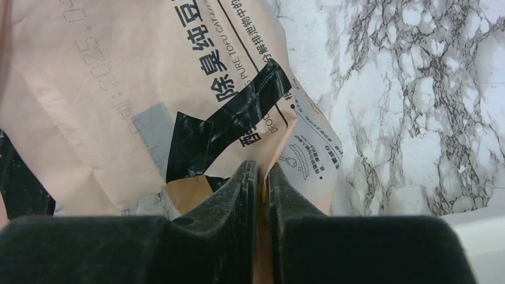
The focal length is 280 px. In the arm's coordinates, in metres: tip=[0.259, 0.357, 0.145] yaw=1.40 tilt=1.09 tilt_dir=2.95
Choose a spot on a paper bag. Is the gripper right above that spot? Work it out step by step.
Paper bag: pixel (136, 51)
Where the gripper would land: (263, 180)
Offset right in the picture ≈ -0.058 m
Offset up in the picture ≈ 0.051 m
Picture right, in the arm's axes = (cos(yaw), sin(yaw)) = (cos(1.40), sin(1.40)) = (0.170, 0.985)
Picture up, in the arm's axes = (-sin(yaw), cos(yaw)) = (-0.985, 0.170)
Move = offset right · picture right + offset up · picture up = -0.058 · (0.170, 0.985) + 0.051 · (-0.985, 0.170) = (-0.060, -0.048) m
Goal = tip + move = (0.259, 0.357) + (-0.060, -0.048) = (0.199, 0.309) m
Distance to move = √((-0.060)² + (-0.048)²) = 0.077 m
Lined up (within 0.02 m)? 0.077 ≥ 0.02, so no
